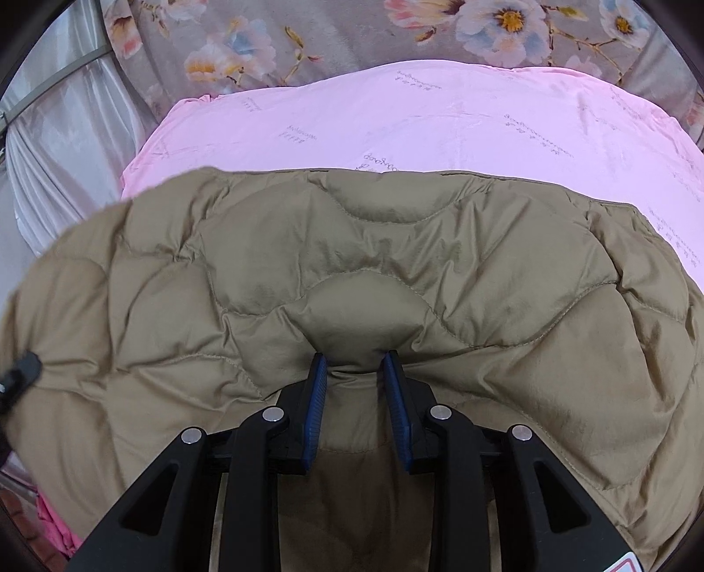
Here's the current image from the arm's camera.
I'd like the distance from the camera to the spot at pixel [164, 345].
5.0 inches
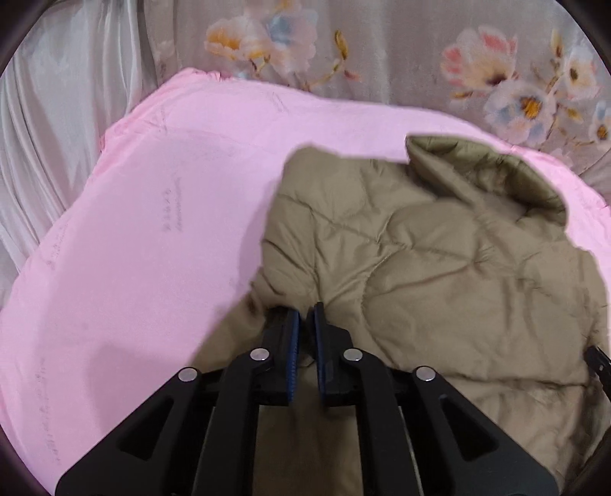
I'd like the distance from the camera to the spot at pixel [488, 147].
8.7 inches
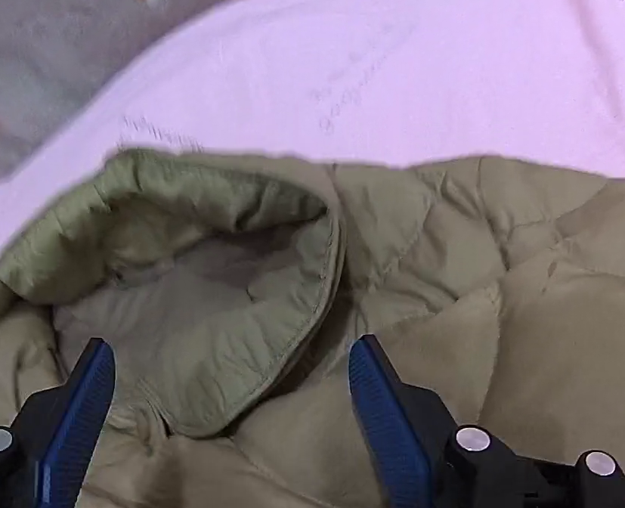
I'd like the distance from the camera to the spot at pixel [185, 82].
13.5 inches
